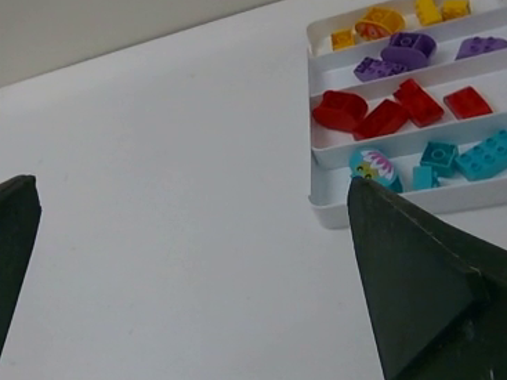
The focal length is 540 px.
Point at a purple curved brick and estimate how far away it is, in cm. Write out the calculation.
Pixel: (410, 50)
Endpoints: (390, 41), (431, 56)
Apparent size = sqrt((431 - 390)**2 + (56 - 41)**2) = 44 px
Actual size ~ 5.5 cm
Depth = focal length * actual size / apparent size = 540 * 5.5 / 44 = 67.5 cm
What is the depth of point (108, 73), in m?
1.034
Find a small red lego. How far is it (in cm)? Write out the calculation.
Pixel: (340, 109)
Endpoints: (318, 105), (362, 116)
Apparent size = sqrt((362 - 318)**2 + (116 - 105)**2) = 45 px
Actual size ~ 5.6 cm
Depth = focal length * actual size / apparent size = 540 * 5.6 / 45 = 67.2 cm
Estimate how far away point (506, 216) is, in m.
0.532
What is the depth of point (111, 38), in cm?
107.0
